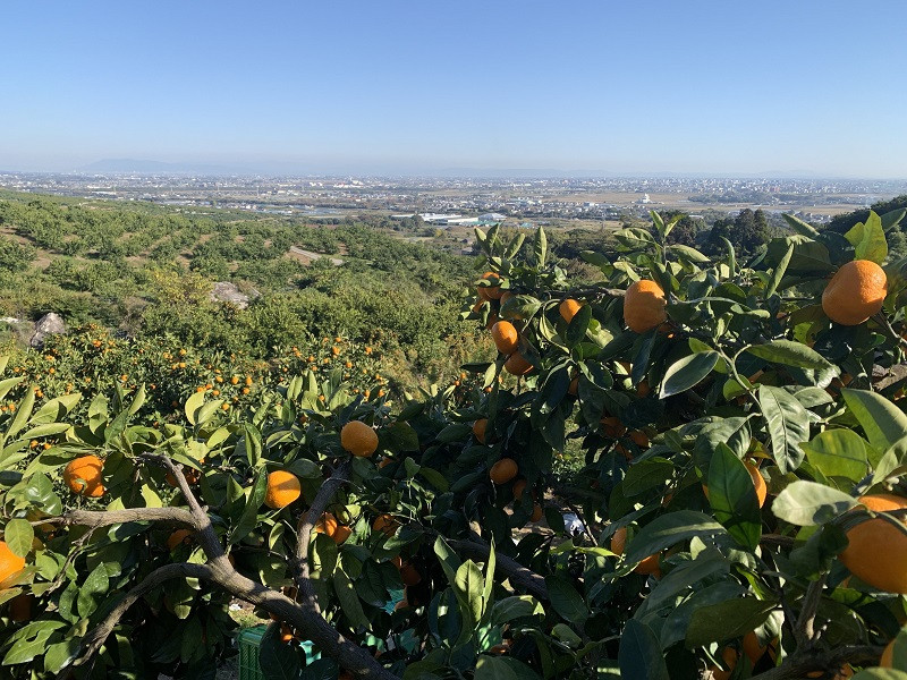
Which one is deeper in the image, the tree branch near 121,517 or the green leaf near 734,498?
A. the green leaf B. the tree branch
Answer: B.
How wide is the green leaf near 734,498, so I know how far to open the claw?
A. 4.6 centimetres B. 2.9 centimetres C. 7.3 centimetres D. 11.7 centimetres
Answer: A.
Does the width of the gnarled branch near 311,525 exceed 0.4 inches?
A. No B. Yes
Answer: B.
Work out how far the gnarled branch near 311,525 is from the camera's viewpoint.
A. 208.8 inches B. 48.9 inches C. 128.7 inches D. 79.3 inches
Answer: B.
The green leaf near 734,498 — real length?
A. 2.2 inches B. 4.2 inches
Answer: B.
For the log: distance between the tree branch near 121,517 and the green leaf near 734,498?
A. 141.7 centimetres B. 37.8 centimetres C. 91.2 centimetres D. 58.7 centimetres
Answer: C.
